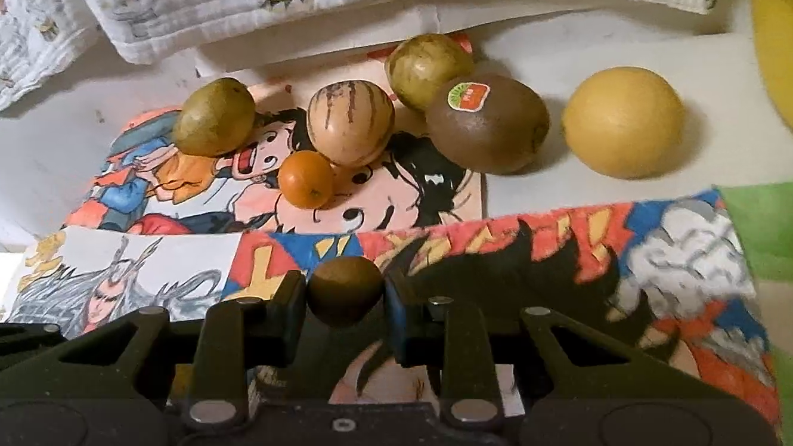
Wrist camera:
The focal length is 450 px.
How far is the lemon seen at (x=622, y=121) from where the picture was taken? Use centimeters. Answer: 17.2 cm
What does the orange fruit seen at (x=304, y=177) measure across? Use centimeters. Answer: 3.3 cm
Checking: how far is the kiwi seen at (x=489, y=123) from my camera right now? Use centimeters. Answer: 20.6 cm
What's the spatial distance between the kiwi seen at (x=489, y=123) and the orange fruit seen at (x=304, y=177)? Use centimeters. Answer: 10.8 cm
